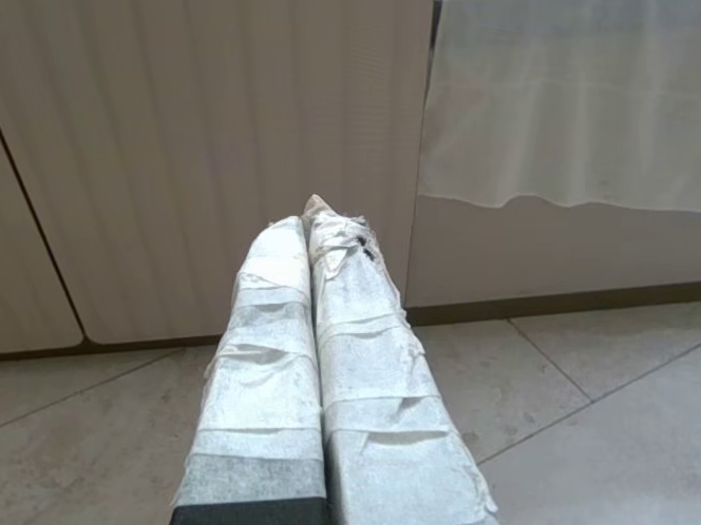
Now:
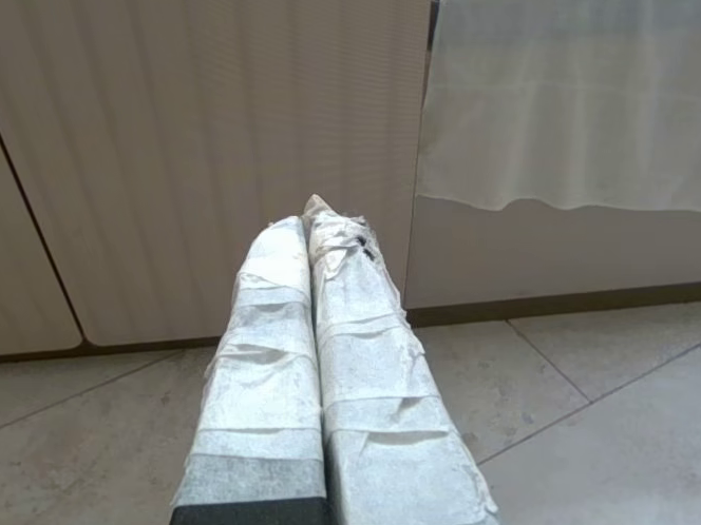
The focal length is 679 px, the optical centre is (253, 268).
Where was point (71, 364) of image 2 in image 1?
[72, 362]
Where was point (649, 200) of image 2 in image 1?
[652, 200]
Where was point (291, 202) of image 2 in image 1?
[292, 202]
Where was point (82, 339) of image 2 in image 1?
[83, 338]
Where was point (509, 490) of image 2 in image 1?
[509, 490]
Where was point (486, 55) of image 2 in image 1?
[488, 53]
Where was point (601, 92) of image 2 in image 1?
[604, 91]
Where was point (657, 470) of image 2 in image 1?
[658, 470]
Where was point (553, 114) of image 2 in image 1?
[556, 113]
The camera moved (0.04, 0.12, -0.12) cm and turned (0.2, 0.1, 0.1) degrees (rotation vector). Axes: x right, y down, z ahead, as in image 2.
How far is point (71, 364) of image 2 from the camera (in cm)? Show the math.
Match in image 1: (72, 362)
Lens distortion: small
Without the rotation = (72, 362) rotated by (-0.2, -0.1, -0.1) degrees = (71, 365)
Shift in y = 365 - 364 = 1 px, too small to triangulate
Estimated depth ≈ 93.1 cm
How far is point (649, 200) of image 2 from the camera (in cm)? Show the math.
Match in image 1: (652, 200)
Lens distortion: small
Without the rotation = (652, 200) rotated by (-0.2, -0.1, -0.1) degrees = (650, 202)
Shift in y = 202 - 200 = 2 px, too small to triangulate
Estimated depth ≈ 73.7 cm
